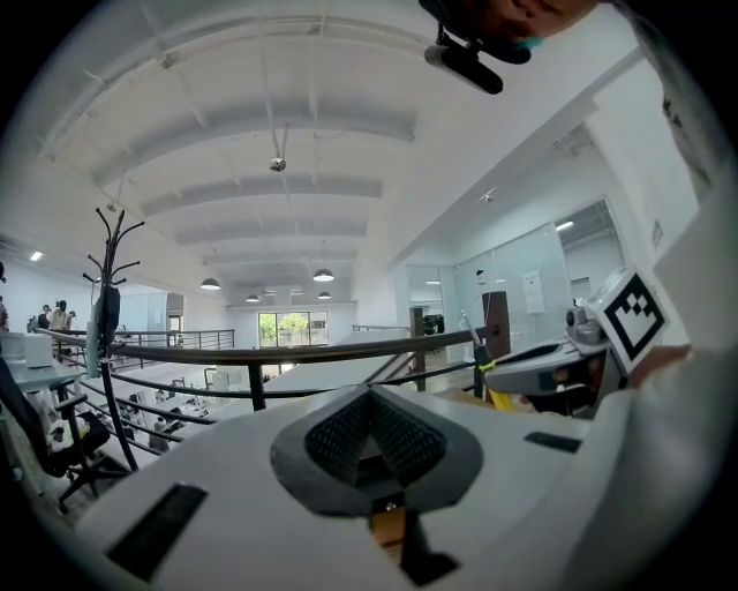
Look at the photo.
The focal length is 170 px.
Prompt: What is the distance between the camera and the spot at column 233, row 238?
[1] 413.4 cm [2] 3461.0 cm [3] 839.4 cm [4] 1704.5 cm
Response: 1

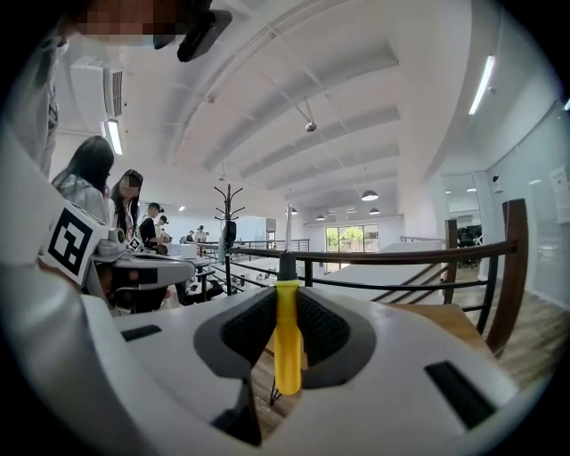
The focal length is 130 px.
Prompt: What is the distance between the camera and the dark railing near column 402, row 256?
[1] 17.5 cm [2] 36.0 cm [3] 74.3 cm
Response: 3

